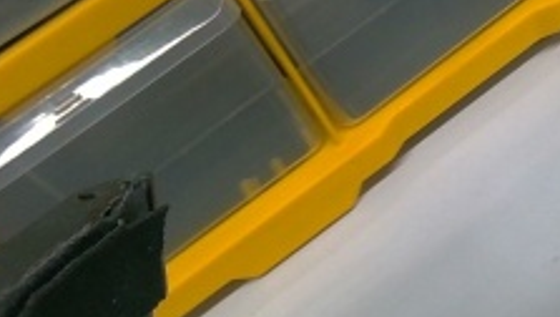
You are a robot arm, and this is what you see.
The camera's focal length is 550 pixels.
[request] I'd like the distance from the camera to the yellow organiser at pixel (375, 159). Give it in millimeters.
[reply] about 219mm
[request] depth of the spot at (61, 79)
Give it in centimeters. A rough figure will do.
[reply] about 18cm
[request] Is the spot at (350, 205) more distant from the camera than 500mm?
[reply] no
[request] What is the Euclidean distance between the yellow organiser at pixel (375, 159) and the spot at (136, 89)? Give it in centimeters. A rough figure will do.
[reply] about 9cm
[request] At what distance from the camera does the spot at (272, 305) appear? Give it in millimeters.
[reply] about 216mm
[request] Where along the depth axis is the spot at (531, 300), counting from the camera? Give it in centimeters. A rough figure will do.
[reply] about 16cm
